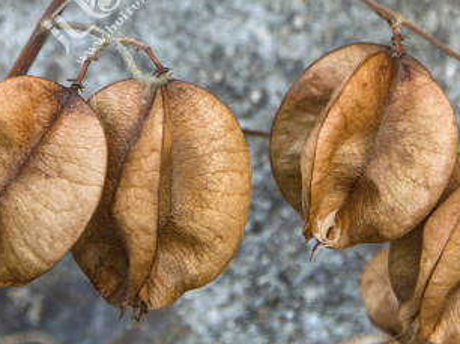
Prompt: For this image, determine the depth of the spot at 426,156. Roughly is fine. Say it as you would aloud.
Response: Twenty-two centimetres.

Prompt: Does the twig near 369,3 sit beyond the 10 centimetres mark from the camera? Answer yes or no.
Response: Yes.

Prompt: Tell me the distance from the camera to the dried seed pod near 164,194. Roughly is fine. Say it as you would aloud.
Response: Twenty-two centimetres.

